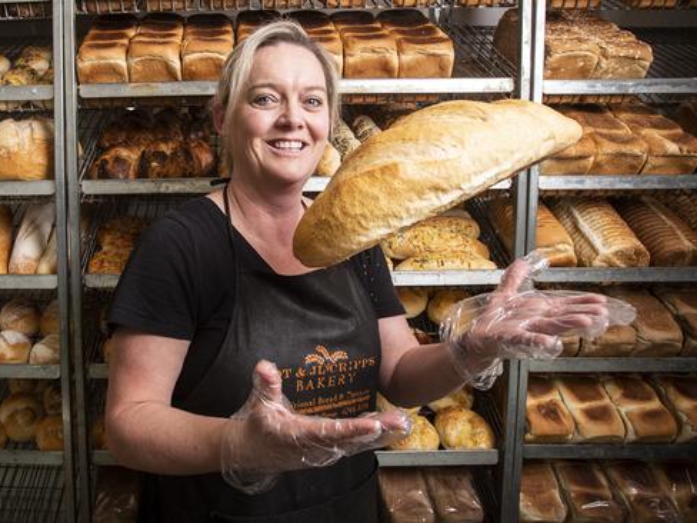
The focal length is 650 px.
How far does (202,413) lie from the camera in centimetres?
144

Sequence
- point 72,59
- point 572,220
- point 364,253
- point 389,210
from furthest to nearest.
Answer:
point 572,220 > point 72,59 > point 364,253 > point 389,210

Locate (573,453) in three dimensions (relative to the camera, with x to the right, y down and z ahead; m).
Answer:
(0.84, 0.72, 2.50)

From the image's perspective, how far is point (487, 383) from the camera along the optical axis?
1.51m

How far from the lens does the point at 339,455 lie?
1025mm

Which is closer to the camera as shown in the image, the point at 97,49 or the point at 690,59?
the point at 97,49

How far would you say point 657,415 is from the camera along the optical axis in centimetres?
255

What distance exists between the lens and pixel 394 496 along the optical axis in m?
2.52

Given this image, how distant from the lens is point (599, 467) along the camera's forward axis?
2694 mm

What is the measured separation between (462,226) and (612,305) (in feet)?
4.21

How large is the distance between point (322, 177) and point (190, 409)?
1.05 m

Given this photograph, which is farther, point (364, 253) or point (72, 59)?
point (72, 59)

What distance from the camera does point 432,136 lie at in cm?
136

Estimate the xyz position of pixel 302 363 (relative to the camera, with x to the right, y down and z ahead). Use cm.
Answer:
(-11, 23, 149)

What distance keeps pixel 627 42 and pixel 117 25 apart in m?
1.90

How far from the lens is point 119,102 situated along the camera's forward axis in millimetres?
2381

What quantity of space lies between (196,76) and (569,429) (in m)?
1.88

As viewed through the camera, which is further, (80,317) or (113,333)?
(80,317)

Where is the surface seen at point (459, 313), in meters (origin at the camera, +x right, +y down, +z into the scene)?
(0.24, 0.12, 1.47)

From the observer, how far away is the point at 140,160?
2.32 m

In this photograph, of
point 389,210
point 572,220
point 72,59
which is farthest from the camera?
point 572,220

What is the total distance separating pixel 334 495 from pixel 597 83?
64.4 inches

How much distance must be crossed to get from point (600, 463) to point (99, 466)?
2.04 m
